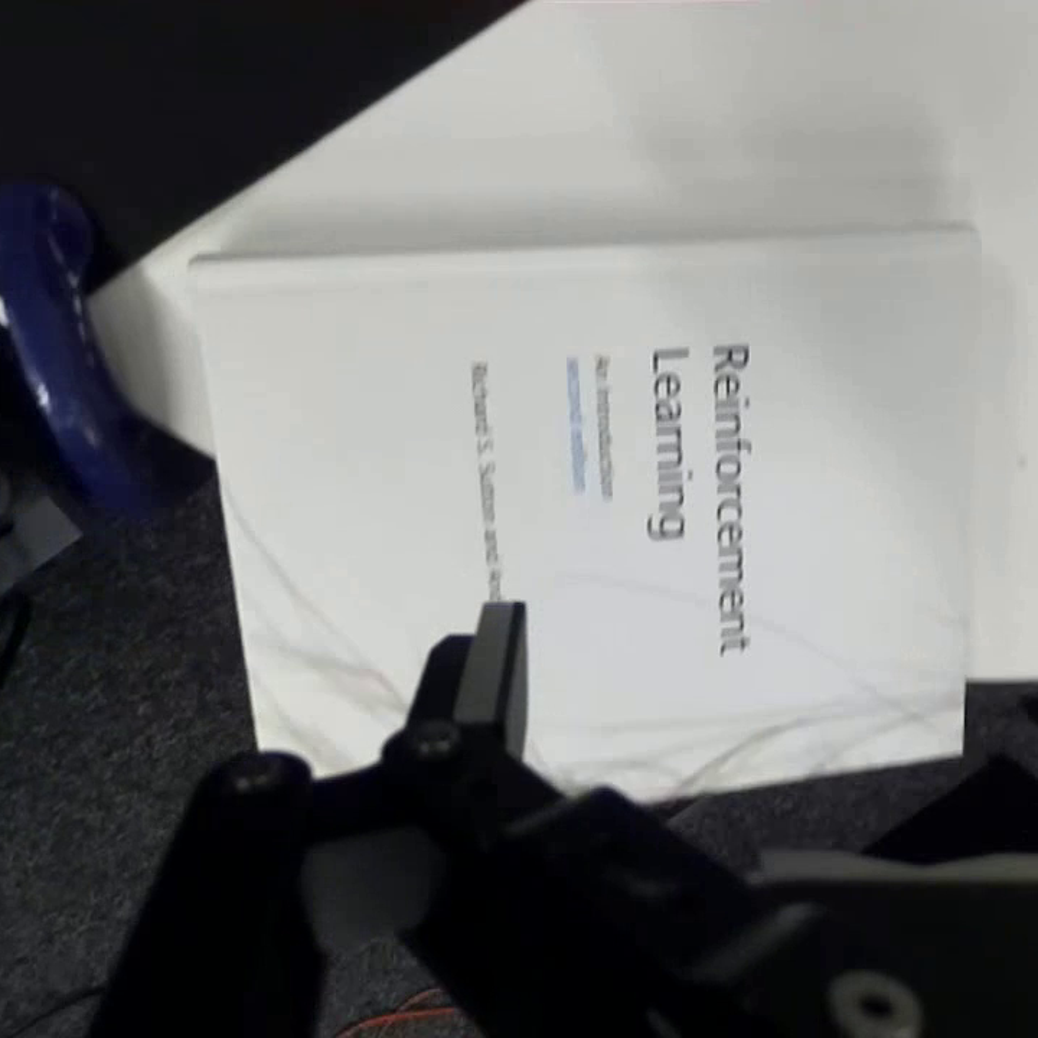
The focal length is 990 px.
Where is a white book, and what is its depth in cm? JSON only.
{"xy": [600, 462], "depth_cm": 30.4}
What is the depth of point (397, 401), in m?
0.286
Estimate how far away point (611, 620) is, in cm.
31.5
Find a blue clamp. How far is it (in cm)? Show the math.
Location: (59, 345)
Endpoints: (0, 190), (159, 508)
Apparent size = √((159 − 0)² + (508 − 190)²) = 356 px
True size ≈ 10.0 cm
Depth = focal length × true size / apparent size = 990 × 10.0 / 356 = 27.8 cm
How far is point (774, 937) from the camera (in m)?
0.078
